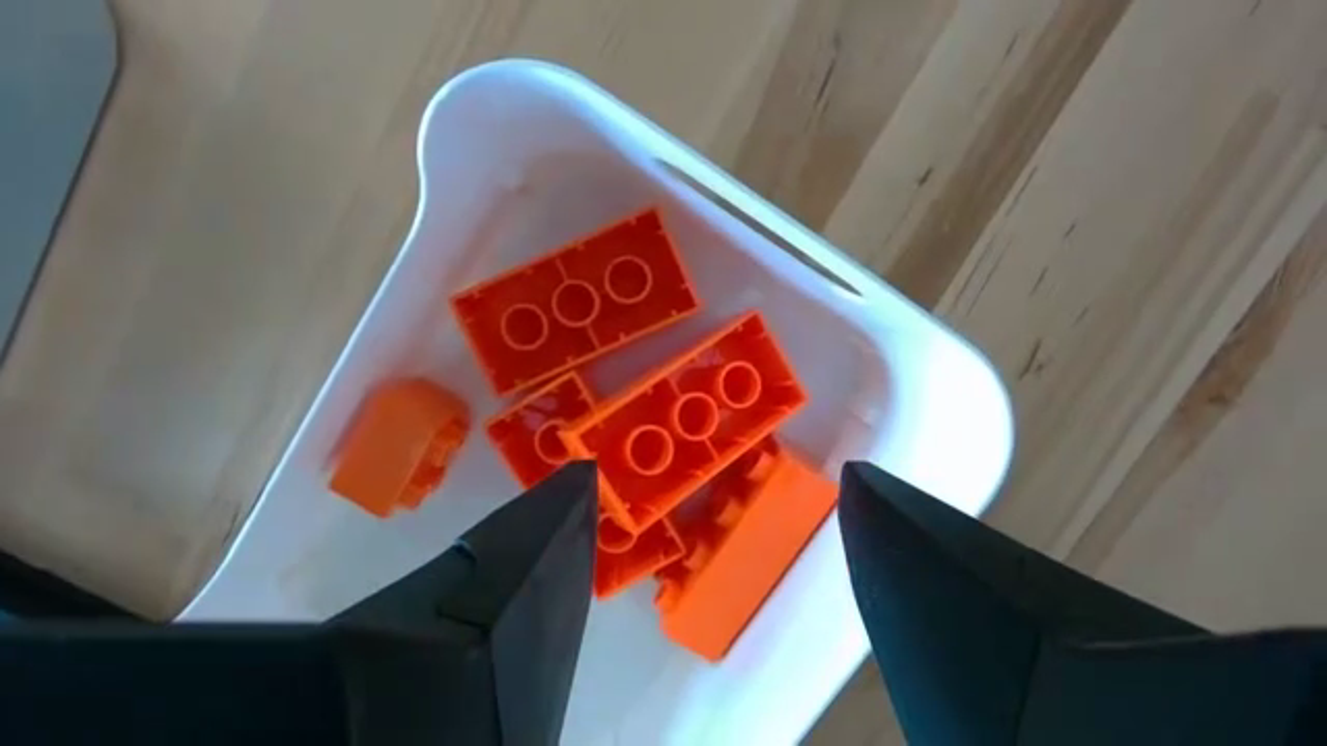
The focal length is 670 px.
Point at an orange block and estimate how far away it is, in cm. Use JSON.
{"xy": [591, 297], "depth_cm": 18.7}
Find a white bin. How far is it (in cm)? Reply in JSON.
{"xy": [546, 162], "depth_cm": 21.0}
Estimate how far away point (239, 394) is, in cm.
22.6
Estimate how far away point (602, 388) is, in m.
0.21
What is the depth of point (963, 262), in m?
0.21
